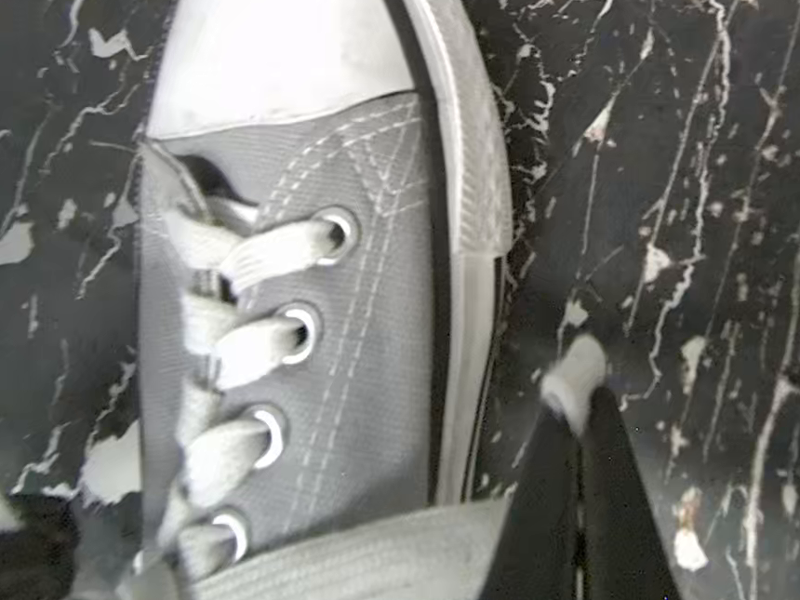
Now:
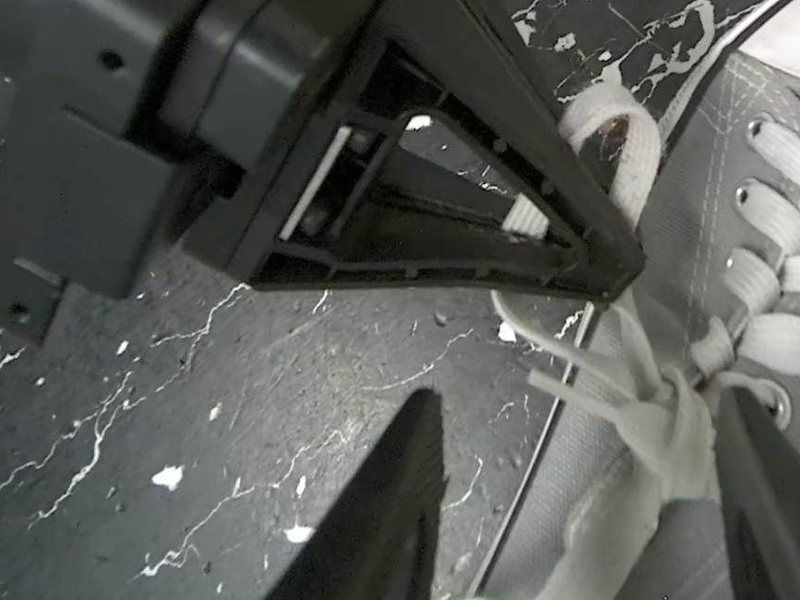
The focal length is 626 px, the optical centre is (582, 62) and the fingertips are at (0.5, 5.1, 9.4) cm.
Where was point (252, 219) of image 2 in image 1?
out of view
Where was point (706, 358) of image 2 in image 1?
[167, 535]
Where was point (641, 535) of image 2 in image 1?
out of view
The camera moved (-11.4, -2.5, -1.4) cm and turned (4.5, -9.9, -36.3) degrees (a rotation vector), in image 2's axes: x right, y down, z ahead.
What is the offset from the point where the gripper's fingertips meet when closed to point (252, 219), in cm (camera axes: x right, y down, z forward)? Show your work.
Same point in image 1: out of view, so can't triangulate
Estimated depth ≈ 10.7 cm
Right of the camera ≈ -5.6 cm
Down from the camera ≈ 2.5 cm
Offset = (right, down, depth) - fingertips = (-5.6, 2.5, 10.7) - (0.5, 5.1, 9.4) = (-6.1, -2.6, 1.3) cm
Between the fingers? no
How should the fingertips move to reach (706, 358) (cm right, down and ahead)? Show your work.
Same point in image 1: (167, 535)
Lens distortion: small
With the camera's turn undone = (167, 535) rotated by (-4.5, 9.9, 36.3) degrees = (100, 261)
Disparity in x = 100 - 706 = -606 px
Pixels from centre = 100 - 582 = -482 px
Depth = (focal length * move right - pixels from centre * move ahead) / disparity = (626 * (-11.4) - (-482) * (-1.4)) / (-606) = (-7136.4 - 674.8) / (-606) = -7811.2 / (-606) = 12.9 cm
Right of the camera ≈ 2.6 cm
Down from the camera ≈ 5.7 cm
Offset = (right, down, depth) - fingertips = (2.6, 5.7, 12.9) - (0.5, 5.1, 9.4) = (2.1, 0.6, 3.5) cm
Between the fingers? no
